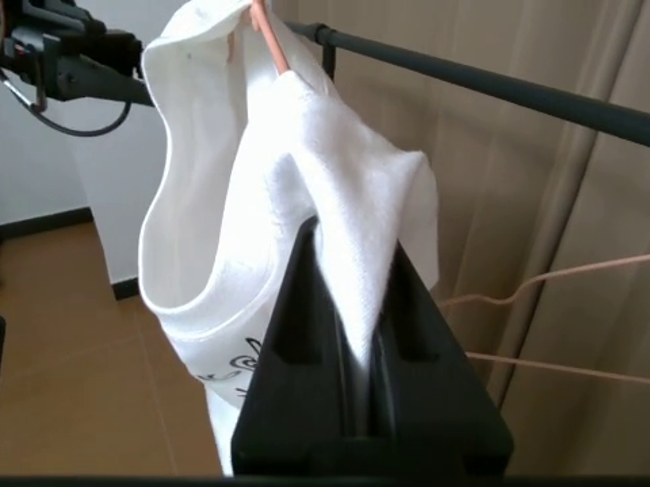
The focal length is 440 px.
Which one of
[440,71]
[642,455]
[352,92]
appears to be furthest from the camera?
[352,92]

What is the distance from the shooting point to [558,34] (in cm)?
75.9

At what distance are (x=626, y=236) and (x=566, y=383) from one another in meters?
0.357

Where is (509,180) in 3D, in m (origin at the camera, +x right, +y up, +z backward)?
(0.379, 0.130, -0.903)

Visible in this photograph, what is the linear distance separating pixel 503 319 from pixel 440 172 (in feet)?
1.236

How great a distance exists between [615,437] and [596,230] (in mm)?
427

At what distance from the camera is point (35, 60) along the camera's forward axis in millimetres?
367

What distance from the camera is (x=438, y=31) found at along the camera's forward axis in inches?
39.26

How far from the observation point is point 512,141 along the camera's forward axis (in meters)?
0.874

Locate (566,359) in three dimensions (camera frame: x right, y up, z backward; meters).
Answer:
(0.496, -0.238, -0.902)

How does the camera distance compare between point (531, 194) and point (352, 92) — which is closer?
point (531, 194)

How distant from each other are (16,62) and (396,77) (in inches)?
36.01

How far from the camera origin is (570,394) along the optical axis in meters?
0.921

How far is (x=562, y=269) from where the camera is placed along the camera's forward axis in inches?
33.50

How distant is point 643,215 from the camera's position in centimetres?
70.4

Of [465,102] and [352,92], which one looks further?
[352,92]

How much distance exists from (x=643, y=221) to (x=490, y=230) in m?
0.309

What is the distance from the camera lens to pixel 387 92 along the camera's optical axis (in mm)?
1159

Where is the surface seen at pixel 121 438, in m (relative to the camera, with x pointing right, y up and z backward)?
(-0.610, -0.585, -1.266)

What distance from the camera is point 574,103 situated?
42.3cm

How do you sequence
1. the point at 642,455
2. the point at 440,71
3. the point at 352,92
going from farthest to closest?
the point at 352,92 → the point at 642,455 → the point at 440,71

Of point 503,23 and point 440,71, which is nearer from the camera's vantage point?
point 440,71

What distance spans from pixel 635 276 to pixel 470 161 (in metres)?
0.394
